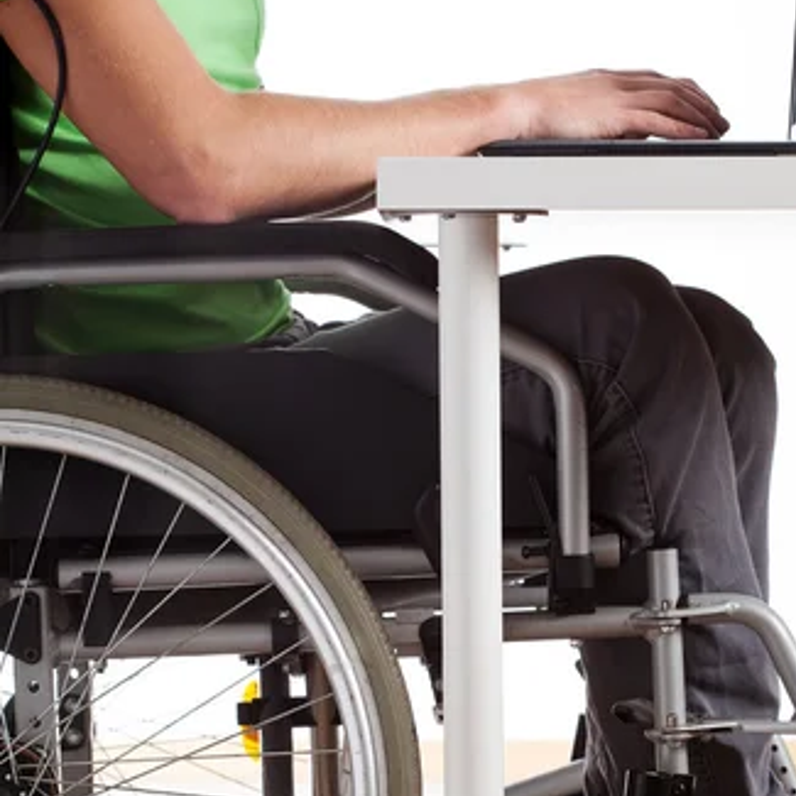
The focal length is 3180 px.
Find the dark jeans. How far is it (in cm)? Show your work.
Location: (640, 486)
Opposite edges: (295, 324), (772, 677)
Span in the image = √((772 − 295)² + (677 − 324)²) = 593 px
Physical span ≈ 43.9 cm
Depth = focal length × physical span / span in the image = 3180 × 43.9 / 593 = 235.4 cm
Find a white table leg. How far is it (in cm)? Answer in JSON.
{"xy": [476, 735], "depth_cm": 217.2}
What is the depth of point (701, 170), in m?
2.093
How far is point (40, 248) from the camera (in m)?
2.264
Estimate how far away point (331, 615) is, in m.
2.250
